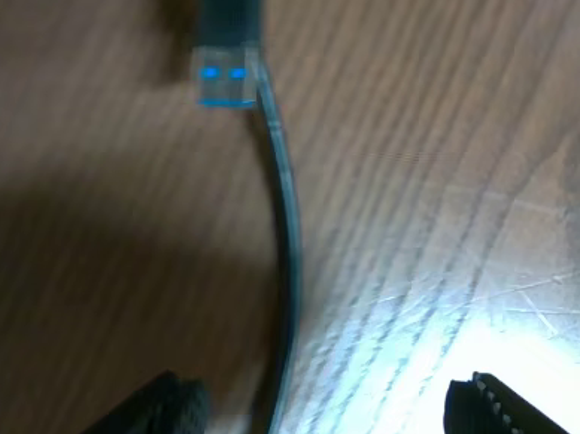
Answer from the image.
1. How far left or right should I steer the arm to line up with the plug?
23 millimeters left
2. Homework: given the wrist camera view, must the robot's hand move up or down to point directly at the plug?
up
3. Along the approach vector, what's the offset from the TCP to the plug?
approximately 50 millimeters
